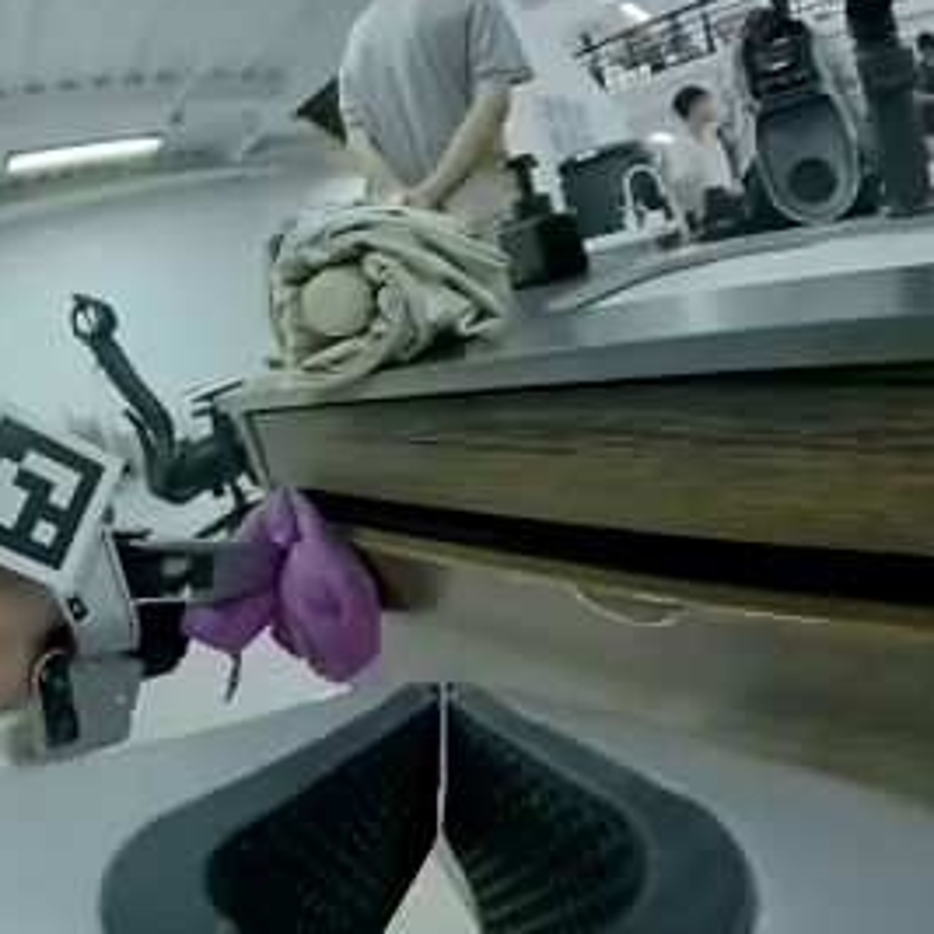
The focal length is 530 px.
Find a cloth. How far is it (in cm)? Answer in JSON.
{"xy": [432, 285], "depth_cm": 21.5}
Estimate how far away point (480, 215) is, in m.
1.180
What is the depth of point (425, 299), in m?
0.213
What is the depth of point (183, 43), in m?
2.904
